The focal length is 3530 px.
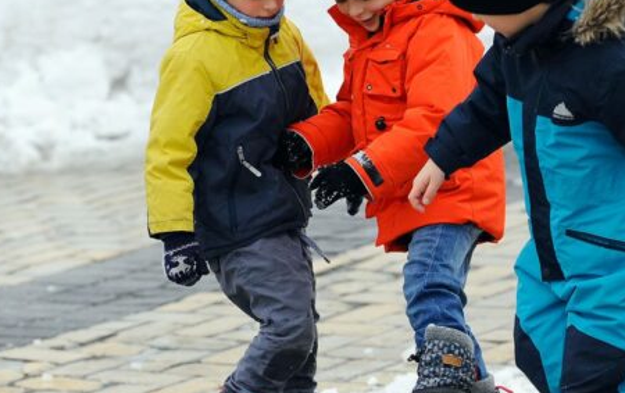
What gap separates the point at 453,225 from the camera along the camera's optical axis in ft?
29.3

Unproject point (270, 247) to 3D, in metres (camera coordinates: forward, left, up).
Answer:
(8.96, 0.11, -0.13)

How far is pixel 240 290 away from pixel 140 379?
290 centimetres

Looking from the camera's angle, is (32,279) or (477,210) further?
(32,279)

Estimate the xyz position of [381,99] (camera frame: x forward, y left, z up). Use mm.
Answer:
(8938, -174, 246)

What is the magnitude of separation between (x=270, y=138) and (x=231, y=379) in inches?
24.6

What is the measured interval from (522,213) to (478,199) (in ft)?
22.7

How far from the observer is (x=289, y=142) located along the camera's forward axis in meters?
9.05

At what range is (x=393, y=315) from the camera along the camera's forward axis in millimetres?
13024

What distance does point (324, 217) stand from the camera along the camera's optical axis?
16.5 m

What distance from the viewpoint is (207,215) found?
9.00 metres

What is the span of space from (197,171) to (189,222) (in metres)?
0.32

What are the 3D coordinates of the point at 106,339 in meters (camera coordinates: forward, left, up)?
(12.96, 0.76, -0.53)

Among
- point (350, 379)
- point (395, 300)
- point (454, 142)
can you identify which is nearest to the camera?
point (454, 142)

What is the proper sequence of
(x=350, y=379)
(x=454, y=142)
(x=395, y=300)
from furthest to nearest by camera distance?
(x=395, y=300)
(x=350, y=379)
(x=454, y=142)

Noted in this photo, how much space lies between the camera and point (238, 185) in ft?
29.4

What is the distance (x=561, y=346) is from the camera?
7738 mm

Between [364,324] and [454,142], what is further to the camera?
[364,324]

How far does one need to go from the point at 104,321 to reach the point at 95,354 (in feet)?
2.99

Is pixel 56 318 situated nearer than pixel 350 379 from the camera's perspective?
No

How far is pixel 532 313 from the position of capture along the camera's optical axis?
7845mm

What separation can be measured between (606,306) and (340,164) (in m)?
1.29

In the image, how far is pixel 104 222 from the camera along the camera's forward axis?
17.1 metres
